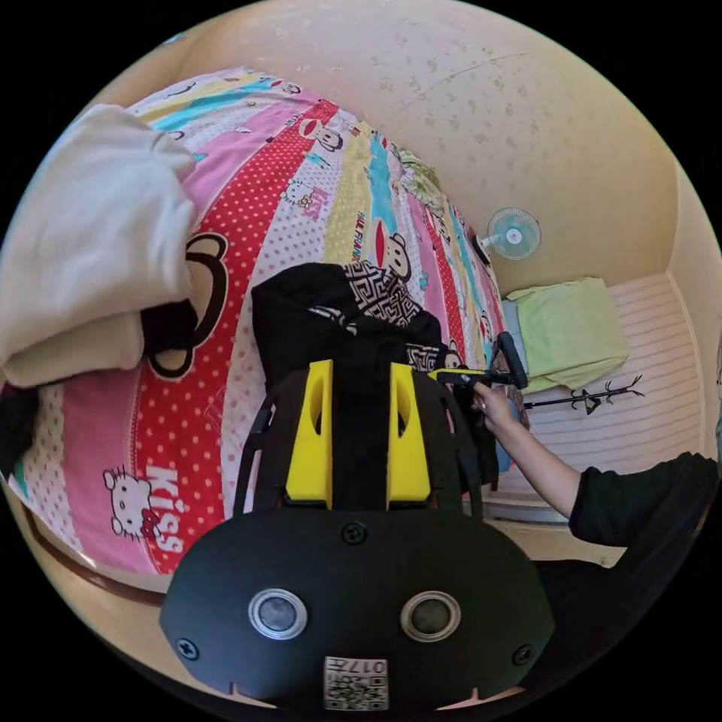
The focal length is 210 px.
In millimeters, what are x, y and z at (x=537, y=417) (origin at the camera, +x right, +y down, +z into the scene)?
(1912, 541, 1862)

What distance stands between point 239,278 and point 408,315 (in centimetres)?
35.4

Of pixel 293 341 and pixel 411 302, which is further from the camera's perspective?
pixel 411 302

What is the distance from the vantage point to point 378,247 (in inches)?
19.02

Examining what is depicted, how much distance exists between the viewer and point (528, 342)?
5.775 ft

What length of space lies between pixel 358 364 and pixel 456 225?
1305 mm

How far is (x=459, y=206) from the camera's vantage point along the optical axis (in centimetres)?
118.0

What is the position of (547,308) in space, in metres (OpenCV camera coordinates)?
(1.884, -0.621, 1.652)

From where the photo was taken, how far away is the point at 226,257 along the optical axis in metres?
0.242

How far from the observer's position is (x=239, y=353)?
0.243m

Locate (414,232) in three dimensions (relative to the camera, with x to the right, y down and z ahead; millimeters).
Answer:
(173, -482, 651)

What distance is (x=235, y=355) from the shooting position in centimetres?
23.9

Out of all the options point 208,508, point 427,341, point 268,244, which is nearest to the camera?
point 208,508

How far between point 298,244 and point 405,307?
0.867ft

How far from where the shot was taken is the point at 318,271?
12.48 inches

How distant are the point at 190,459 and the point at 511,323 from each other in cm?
255.2

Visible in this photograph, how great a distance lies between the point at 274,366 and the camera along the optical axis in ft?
0.831

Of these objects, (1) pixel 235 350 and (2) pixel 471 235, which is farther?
(2) pixel 471 235

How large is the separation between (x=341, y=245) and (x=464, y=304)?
0.584m

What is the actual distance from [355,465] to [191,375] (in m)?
0.251

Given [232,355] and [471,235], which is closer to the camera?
[232,355]

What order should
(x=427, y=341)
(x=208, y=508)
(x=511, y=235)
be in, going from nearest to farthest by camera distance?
(x=208, y=508) → (x=427, y=341) → (x=511, y=235)

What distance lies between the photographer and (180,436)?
7.04 inches
